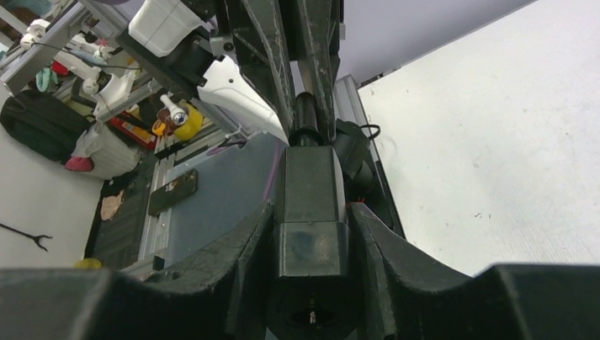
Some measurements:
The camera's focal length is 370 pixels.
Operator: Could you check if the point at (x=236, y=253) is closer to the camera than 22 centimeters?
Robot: yes
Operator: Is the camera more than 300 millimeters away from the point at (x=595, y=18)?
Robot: yes
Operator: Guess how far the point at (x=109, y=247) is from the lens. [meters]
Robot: approximately 2.350 meters
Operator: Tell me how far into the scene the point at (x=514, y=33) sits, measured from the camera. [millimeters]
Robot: approximately 635 millimeters
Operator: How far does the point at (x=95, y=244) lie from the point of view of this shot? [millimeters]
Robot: approximately 2459 millimeters
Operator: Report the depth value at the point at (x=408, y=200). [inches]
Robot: approximately 23.1 inches
